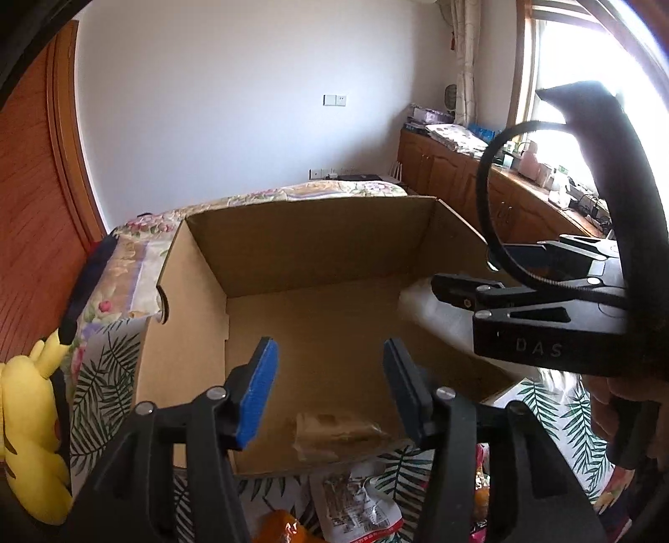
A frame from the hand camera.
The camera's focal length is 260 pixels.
Estimate the camera's range to the surface at (375, 328). Answer in a sentence.
Seen from the camera, the surface at (375, 328) lies at a depth of 11.7 inches.
Straight-line distance, the surface at (505, 178) to the surface at (375, 328)? Answer in a sentence.
Measured point to point, the surface at (505, 178) and the surface at (375, 328) are 50.7 inches apart.
depth from camera for the surface at (285, 424)
Answer in a sentence.
From the viewpoint of this photo, the surface at (285, 424) is 8.1 inches away.
Camera-to-surface at (541, 313) range? Answer in a sentence.
As far as I can tell, the surface at (541, 313) is 3.1 inches from the camera.
Which is nearer to us in this shot, the surface at (505, 178) or the surface at (134, 362)? Answer in a sentence.
Of the surface at (505, 178) and the surface at (134, 362), the one in front from the camera's view is the surface at (134, 362).
